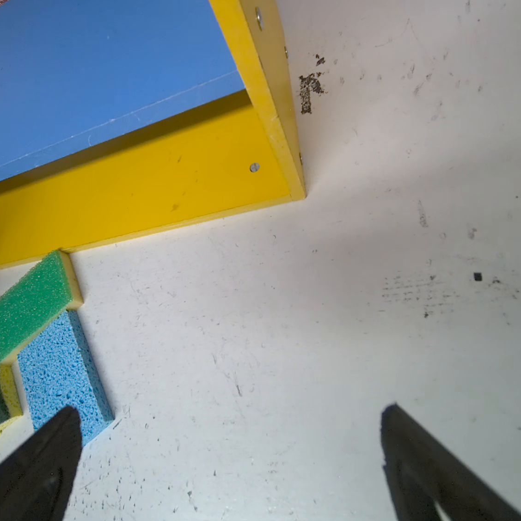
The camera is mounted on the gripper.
Input: Would a gripper entering from the right border of the photo reach the blue sponge near [61, 381] sooner than one entering from the left border?
Output: no
Input: If the blue sponge near [61, 381] is the target, which direction of camera turn would correct the aim, right or left?
Output: left
Input: Ranked by vertical place in the image, with rank 1 nearest the top edge, which of the green sponge near [45, 292] or the blue sponge near [61, 381] has the lower-numbered rank?
Output: the green sponge
